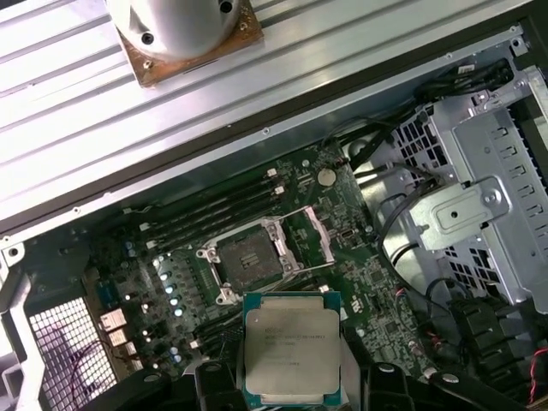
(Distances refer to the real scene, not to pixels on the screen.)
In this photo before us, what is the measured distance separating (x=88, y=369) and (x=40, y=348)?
0.225 feet

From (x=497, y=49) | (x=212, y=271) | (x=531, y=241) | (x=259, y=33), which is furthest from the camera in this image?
(x=259, y=33)

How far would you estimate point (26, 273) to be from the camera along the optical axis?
23.9 cm

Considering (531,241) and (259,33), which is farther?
(259,33)

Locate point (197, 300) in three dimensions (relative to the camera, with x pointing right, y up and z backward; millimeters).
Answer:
(-80, -98, -365)

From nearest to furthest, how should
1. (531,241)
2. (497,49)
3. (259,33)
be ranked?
(497,49)
(531,241)
(259,33)

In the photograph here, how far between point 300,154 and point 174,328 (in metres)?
0.236

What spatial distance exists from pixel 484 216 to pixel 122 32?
431mm

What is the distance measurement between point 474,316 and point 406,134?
18.9 cm

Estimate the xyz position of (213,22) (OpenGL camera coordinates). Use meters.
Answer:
(-0.063, 0.201, -0.364)

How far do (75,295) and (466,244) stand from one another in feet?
1.253

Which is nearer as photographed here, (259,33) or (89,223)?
(89,223)

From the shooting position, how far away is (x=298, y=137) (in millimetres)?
313

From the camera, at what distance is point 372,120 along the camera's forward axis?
0.358 meters

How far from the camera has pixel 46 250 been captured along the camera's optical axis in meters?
0.264

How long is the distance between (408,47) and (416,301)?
301 millimetres

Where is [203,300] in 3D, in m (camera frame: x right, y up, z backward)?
(-0.075, -0.099, -0.370)

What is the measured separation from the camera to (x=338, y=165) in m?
0.376

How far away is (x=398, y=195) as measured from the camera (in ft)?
1.107

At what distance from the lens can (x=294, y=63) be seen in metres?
0.407

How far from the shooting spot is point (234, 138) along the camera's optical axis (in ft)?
0.751

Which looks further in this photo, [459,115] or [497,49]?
[459,115]

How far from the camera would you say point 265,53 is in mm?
408
